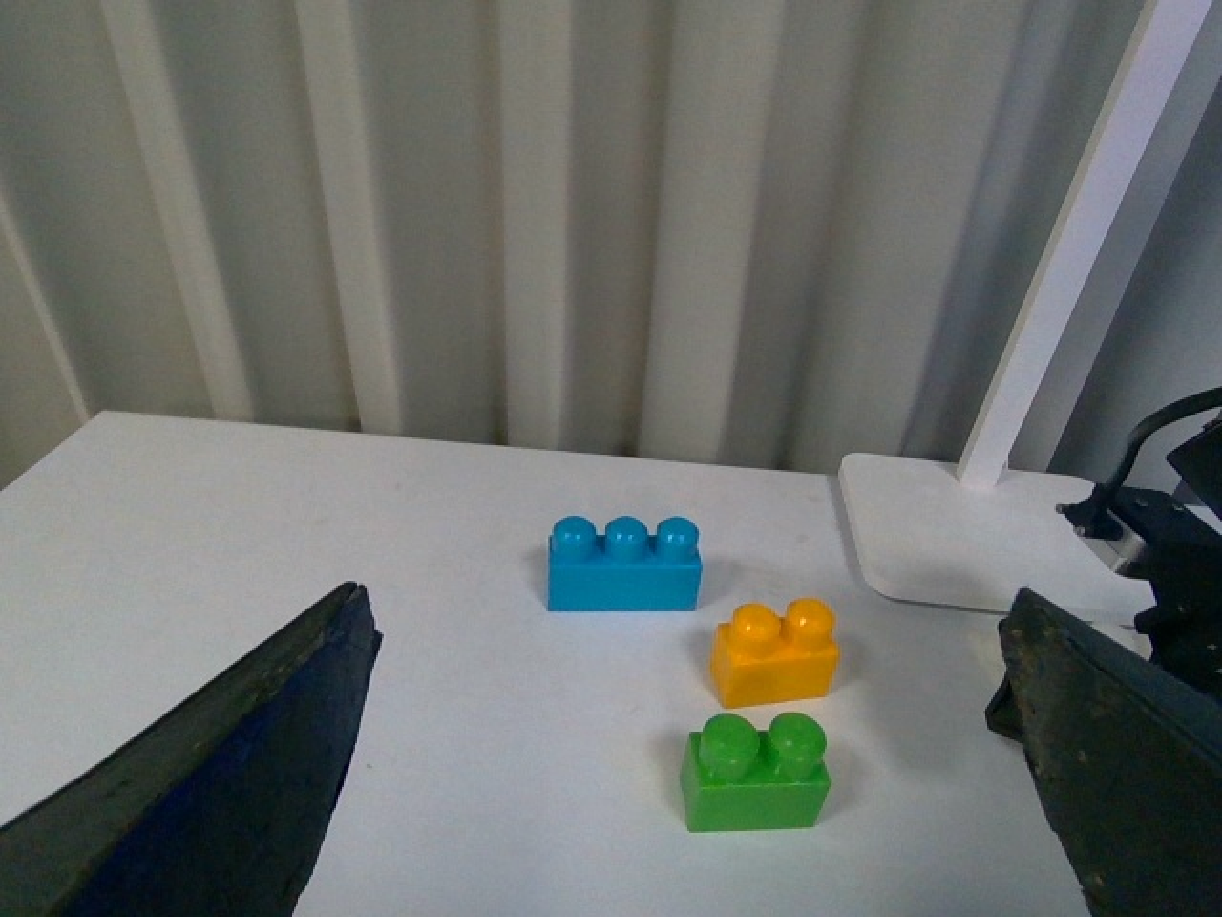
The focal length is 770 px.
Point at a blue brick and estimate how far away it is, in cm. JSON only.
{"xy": [623, 562], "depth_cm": 47.8}
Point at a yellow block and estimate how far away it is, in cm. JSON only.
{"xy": [772, 652], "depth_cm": 42.0}
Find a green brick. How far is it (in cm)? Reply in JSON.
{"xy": [757, 772], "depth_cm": 35.9}
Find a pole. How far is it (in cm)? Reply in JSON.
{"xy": [1070, 249], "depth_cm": 49.5}
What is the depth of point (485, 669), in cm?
45.6
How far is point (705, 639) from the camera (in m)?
0.487
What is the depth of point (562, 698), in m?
0.441
